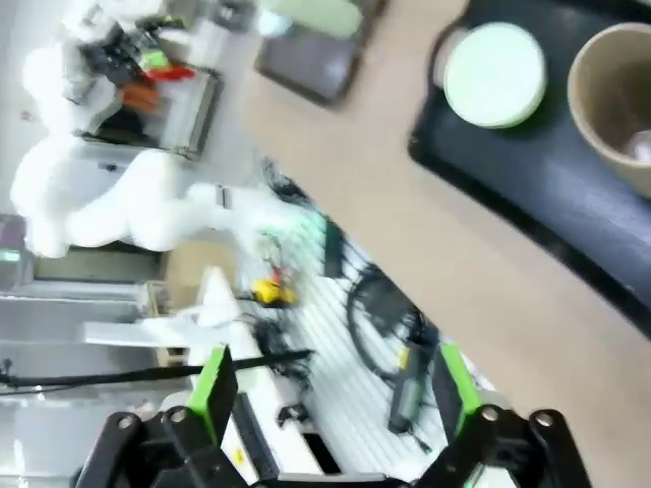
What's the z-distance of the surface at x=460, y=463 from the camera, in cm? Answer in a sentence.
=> The depth of the surface at x=460, y=463 is 7.4 cm.
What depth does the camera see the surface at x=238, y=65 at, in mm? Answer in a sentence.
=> The surface at x=238, y=65 sits 3200 mm from the camera.
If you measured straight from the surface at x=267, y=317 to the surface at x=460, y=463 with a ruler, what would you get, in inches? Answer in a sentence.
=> The vector from the surface at x=267, y=317 to the surface at x=460, y=463 has a length of 36.1 in.
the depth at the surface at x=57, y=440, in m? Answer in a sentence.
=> The z-distance from the camera to the surface at x=57, y=440 is 2.040 m.
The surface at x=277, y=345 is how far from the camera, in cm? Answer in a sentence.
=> Seen from the camera, the surface at x=277, y=345 lies at a depth of 94.4 cm.
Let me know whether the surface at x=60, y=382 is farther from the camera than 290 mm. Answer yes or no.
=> Yes.
